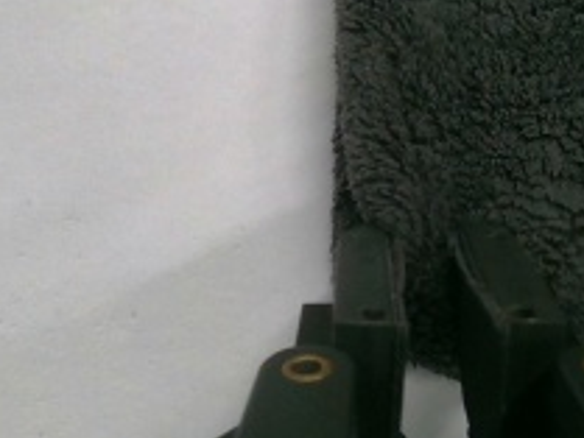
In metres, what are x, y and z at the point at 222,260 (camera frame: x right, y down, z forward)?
(-0.013, 0.008, 0.118)

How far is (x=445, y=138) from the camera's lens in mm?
111

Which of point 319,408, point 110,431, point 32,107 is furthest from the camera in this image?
point 32,107

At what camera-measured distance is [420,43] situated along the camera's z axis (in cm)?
12.0

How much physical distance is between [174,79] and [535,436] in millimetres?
98

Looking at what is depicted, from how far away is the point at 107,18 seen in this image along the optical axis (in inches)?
5.30

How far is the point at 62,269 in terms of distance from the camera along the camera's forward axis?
0.113 metres

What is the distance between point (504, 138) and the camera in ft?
0.371

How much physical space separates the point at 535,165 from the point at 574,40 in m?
0.036

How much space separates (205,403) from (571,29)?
0.354 feet

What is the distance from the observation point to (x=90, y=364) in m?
0.107

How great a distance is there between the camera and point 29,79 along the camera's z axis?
0.127 metres

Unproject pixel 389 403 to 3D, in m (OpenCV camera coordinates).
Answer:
(0.012, 0.023, 0.074)

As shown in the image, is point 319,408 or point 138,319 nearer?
point 319,408

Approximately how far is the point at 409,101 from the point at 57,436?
84 mm

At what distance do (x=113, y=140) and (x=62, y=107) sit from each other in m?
0.012

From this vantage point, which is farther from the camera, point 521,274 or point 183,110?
point 183,110

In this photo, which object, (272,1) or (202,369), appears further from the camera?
(272,1)

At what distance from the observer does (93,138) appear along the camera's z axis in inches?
4.87

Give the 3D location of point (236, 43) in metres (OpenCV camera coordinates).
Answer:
(-0.012, -0.039, 0.137)

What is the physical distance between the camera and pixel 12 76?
0.126 m

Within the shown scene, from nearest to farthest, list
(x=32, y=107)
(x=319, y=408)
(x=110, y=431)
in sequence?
(x=319, y=408), (x=110, y=431), (x=32, y=107)
